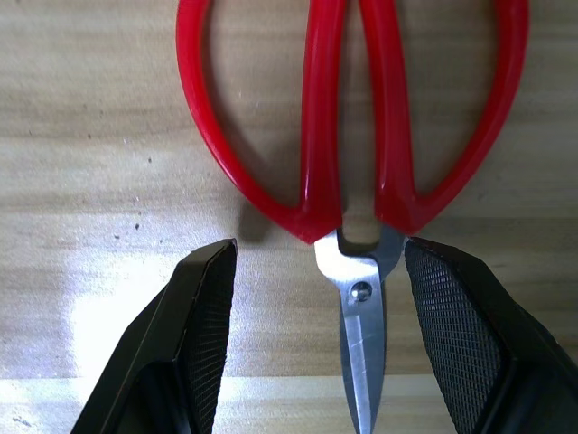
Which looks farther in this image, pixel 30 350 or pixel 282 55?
pixel 30 350

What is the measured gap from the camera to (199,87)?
3.90 inches

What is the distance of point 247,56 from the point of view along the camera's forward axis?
0.327ft

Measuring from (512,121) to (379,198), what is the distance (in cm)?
4.6

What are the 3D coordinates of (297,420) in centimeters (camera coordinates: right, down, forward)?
(0.4, 7.6, 13.4)

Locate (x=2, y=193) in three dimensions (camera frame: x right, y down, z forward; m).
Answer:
(-0.088, -0.008, 0.108)

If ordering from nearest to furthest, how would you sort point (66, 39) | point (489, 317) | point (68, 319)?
point (489, 317) → point (66, 39) → point (68, 319)

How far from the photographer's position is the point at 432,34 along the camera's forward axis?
9.9 centimetres

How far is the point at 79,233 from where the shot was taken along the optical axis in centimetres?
11.2

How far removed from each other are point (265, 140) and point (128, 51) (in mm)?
46

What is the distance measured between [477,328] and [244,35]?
0.303ft

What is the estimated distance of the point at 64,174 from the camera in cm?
10.7

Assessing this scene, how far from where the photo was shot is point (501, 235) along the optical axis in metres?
0.114

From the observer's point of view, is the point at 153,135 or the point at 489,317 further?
the point at 153,135

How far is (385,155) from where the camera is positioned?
4.03 inches

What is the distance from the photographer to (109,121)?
4.08 inches

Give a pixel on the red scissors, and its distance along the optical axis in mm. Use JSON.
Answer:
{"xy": [320, 136], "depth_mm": 101}

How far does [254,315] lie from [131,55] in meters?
0.088
